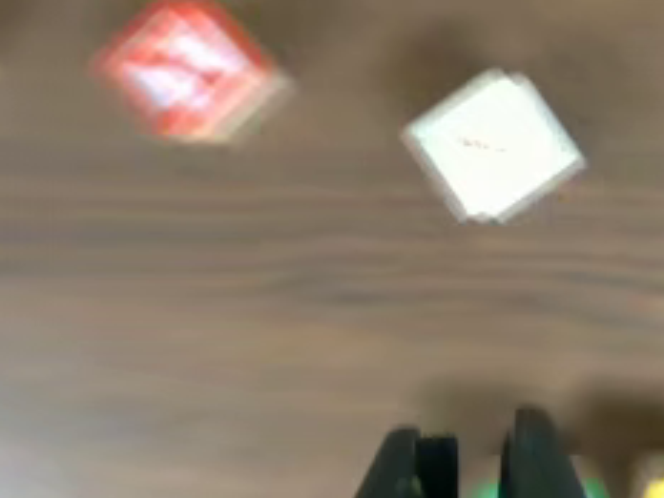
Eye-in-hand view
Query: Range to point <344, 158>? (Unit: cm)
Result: Roughly 29.1 cm from the viewpoint.
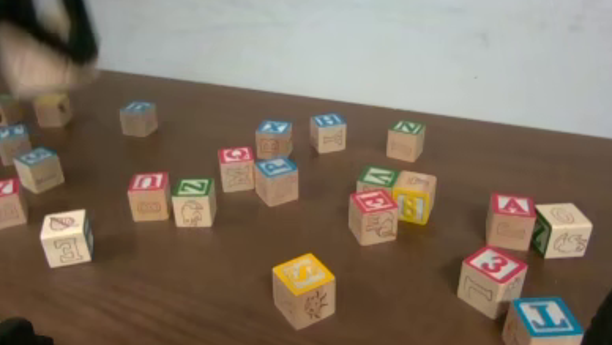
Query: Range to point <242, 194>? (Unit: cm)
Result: Roughly 47.2 cm from the viewpoint.
